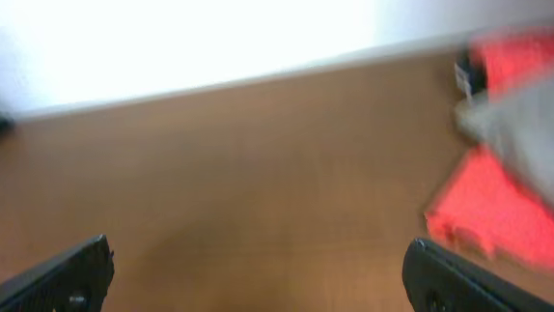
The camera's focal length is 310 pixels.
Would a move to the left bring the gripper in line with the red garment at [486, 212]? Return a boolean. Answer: False
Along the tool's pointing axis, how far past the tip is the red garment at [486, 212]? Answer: Around 0.149 metres
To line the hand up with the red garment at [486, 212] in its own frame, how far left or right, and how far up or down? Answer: Right: 0.199 metres, down: 0.101 metres
